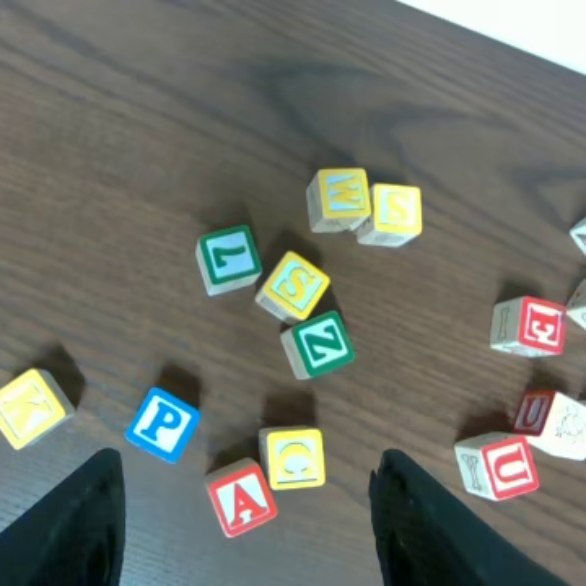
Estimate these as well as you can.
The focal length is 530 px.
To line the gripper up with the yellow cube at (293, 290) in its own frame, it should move 3 cm to the right and 6 cm down.
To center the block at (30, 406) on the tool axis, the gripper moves 11 cm to the left and 10 cm down.
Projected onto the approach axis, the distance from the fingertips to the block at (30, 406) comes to 14 cm.
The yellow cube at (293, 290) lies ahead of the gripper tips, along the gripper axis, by 20 cm.
